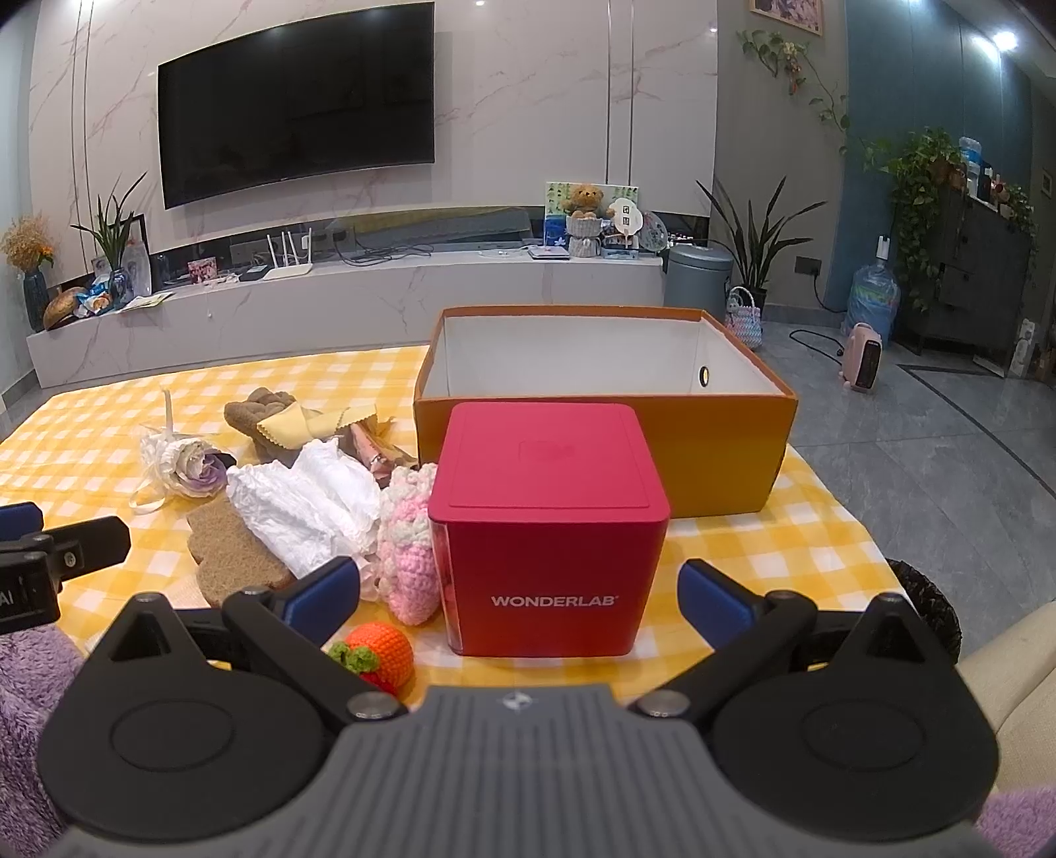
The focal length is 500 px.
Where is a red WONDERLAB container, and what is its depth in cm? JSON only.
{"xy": [548, 505], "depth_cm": 22.7}
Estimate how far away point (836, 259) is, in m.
1.986
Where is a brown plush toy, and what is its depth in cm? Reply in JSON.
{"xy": [585, 198], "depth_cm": 170.2}
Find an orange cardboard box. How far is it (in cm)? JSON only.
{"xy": [713, 409], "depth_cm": 33.0}
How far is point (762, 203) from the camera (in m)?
1.833
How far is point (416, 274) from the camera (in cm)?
167.8
